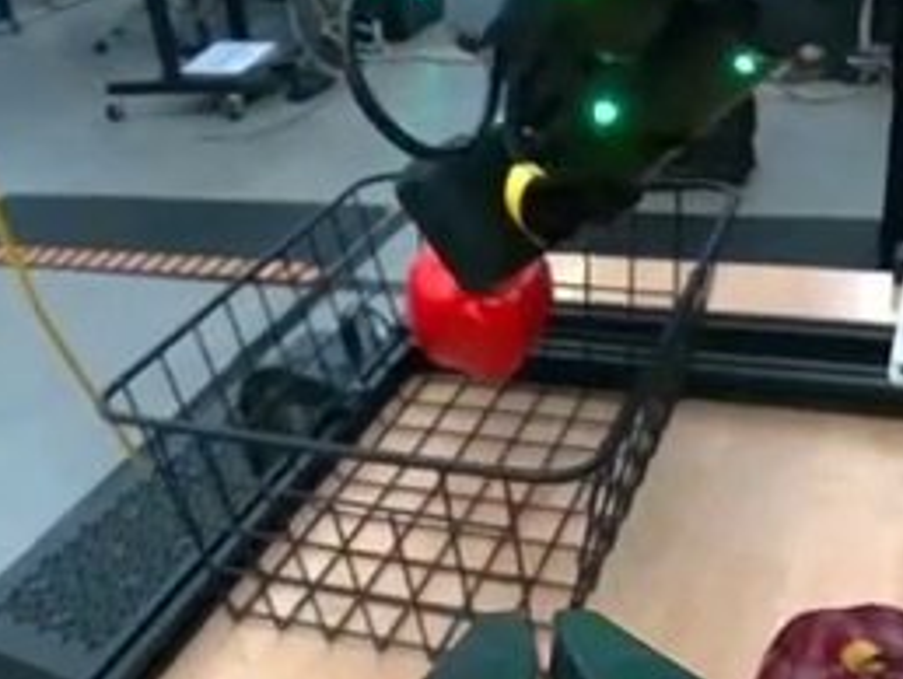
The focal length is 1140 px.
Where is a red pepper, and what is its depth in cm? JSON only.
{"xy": [477, 330], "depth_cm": 59.7}
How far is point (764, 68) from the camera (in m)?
0.424
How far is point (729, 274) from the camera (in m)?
0.754
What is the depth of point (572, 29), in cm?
39.6
